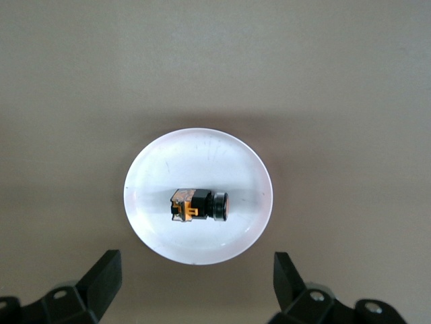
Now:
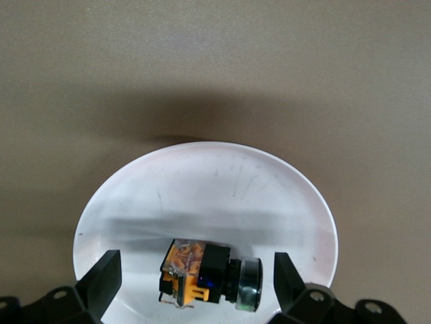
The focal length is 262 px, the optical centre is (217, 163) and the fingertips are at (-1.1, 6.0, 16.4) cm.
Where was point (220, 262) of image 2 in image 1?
[203, 194]
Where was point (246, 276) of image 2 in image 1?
[217, 201]
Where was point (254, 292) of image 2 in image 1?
[222, 209]
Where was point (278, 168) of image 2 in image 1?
[231, 140]
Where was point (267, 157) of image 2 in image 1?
[223, 134]
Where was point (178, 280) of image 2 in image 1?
[181, 205]
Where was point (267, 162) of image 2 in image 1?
[224, 137]
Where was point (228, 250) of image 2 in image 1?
[208, 190]
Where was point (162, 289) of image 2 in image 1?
[173, 212]
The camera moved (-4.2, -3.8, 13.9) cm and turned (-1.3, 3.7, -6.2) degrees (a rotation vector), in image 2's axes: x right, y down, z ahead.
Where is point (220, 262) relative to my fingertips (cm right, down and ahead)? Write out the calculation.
In image 1: (203, 194)
Lens distortion: small
With the camera's turn undone = (203, 194) rotated by (1.3, -3.7, 6.2) degrees = (183, 186)
Parallax in y = 186 − 262 = -76 px
Pixels from centre = 186 − 163 = 23 px
Depth = (focal length × move down − pixels from centre × move ahead) ÷ parallax = (262 × (-3.8) − 23 × 13.9) ÷ (-76) = (-995.6 − 319.7) ÷ (-76) = -1315.3 ÷ (-76) = 17.3 cm
Right of the camera = (x − centre x) × depth ÷ focal length = (220 − 217) × 17.3 ÷ 262 = 0.2 cm
Down from the camera = (y − centre y) × depth ÷ focal length = (262 − 163) × 17.3 ÷ 262 = 6.5 cm
Offset = (right, down, depth) − fingertips = (0.2, 6.5, 17.3) − (-1.1, 6.0, 16.4) = (1.3, 0.5, 0.9) cm
Between the fingers? maybe
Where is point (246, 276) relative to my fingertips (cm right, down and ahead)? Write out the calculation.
In image 1: (217, 201)
Lens distortion: small
With the camera's turn undone = (217, 201) rotated by (1.3, -3.7, 6.2) degrees = (196, 194)
Parallax in y = 194 − 276 = -82 px
Pixels from centre = 194 − 163 = 31 px
Depth = (focal length × move down − pixels from centre × move ahead) ÷ parallax = (262 × (-3.8) − 31 × 13.9) ÷ (-82) = (-995.6 − 430.9) ÷ (-82) = -1426.5 ÷ (-82) = 17.4 cm
Right of the camera = (x − centre x) × depth ÷ focal length = (246 − 217) × 17.4 ÷ 262 = 1.9 cm
Down from the camera = (y − centre y) × depth ÷ focal length = (276 − 163) × 17.4 ÷ 262 = 7.5 cm
Offset = (right, down, depth) − fingertips = (1.9, 7.5, 17.4) − (-1.1, 6.0, 16.4) = (3.0, 1.5, 1.0) cm
Between the fingers? maybe
